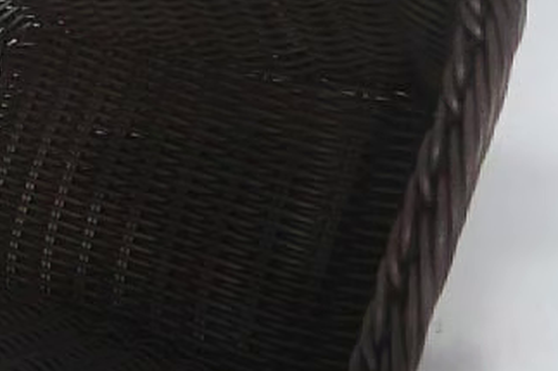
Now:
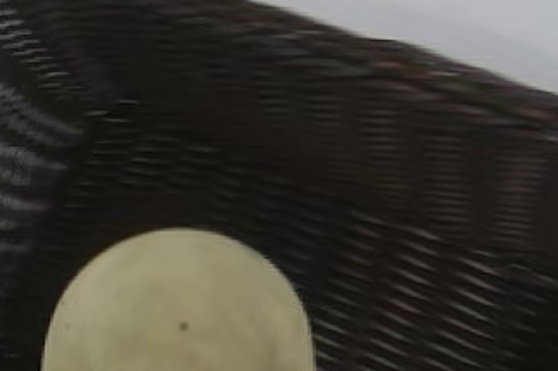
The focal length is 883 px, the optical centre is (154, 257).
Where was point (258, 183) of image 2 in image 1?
[146, 70]
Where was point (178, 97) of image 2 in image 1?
out of view
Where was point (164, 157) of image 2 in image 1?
[67, 67]
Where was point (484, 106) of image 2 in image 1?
out of view
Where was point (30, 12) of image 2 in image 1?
out of view
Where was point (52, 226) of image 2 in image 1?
out of view
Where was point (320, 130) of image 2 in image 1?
out of view
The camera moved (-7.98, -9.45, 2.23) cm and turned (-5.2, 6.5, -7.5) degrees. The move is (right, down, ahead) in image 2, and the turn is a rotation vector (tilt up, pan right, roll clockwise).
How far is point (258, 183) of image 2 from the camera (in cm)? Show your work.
Match in image 1: (146, 70)
Lens distortion: small
Corrected for the turn = (146, 70) rotated by (5.2, -6.5, 7.5) degrees = (75, -23)
Shift in y = -23 - 183 = -206 px
Pixels from centre = -23 - 257 = -280 px
Depth = (focal length × move down - pixels from centre × move ahead) / shift = (883 × (-9.45) - (-280) × 2.23) / (-206) = (-8344.35 - (-624.4)) / (-206) = -7719.95 / (-206) = 37.5 cm
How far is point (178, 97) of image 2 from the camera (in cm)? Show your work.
Match in image 1: out of view, so can't triangulate
Estimated depth ≈ 35.9 cm
